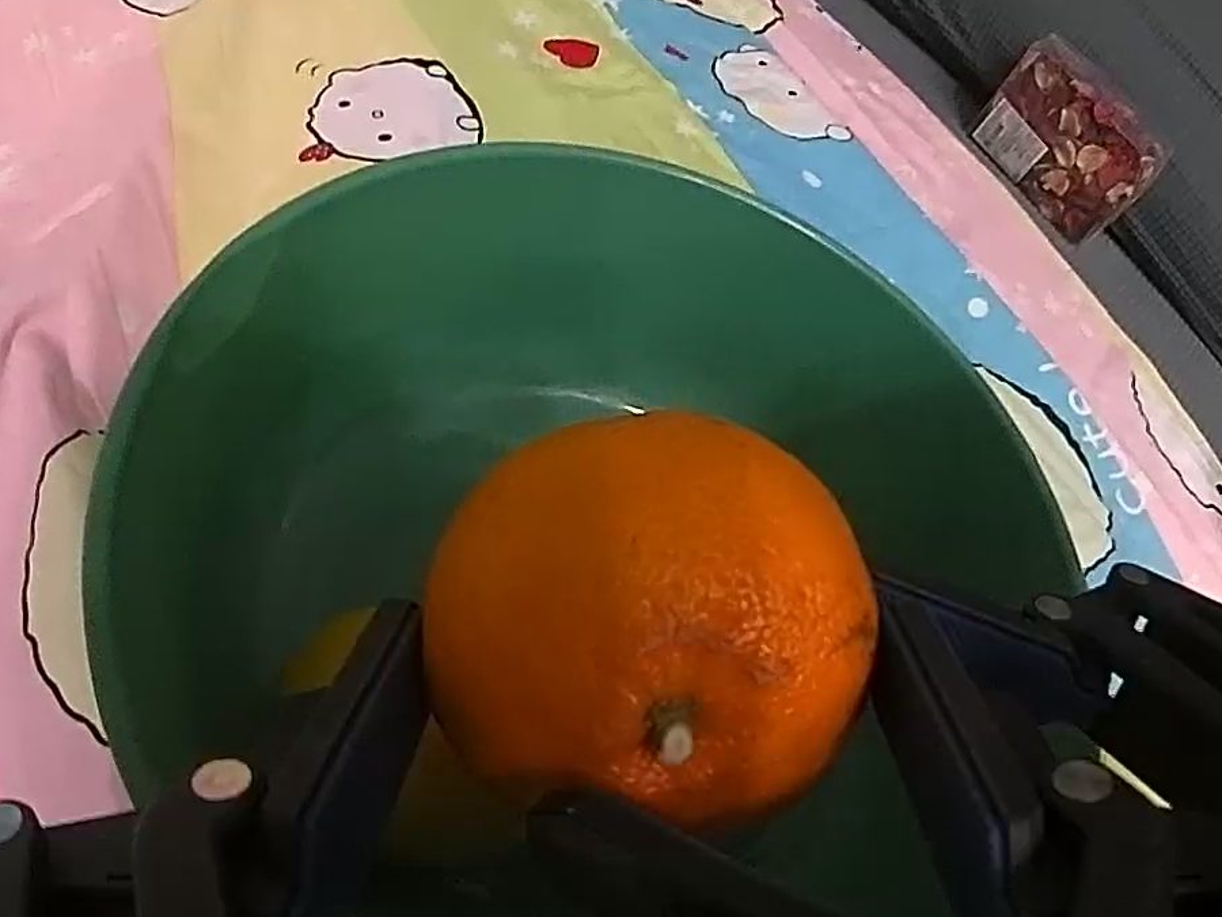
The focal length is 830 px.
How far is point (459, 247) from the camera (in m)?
0.19
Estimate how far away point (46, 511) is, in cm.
14.5
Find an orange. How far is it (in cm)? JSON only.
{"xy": [648, 597], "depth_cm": 9.5}
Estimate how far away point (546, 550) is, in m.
0.10
